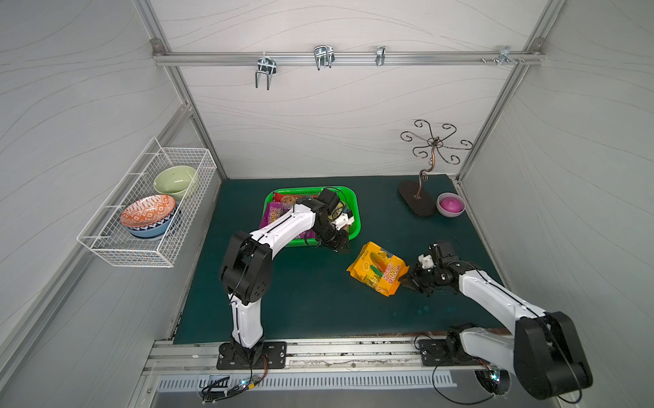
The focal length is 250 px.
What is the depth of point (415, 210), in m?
1.101
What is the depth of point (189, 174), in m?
0.726
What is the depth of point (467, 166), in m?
1.190
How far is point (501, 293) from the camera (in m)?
0.522
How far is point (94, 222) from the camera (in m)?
0.584
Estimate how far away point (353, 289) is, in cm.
90.8
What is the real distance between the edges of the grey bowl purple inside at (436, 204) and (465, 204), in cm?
12.4
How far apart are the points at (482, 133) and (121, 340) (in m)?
1.419
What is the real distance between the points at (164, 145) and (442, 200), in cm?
106.7
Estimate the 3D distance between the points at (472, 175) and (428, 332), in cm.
77.9
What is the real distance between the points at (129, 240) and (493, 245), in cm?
127.0
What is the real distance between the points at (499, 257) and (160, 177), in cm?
124.4
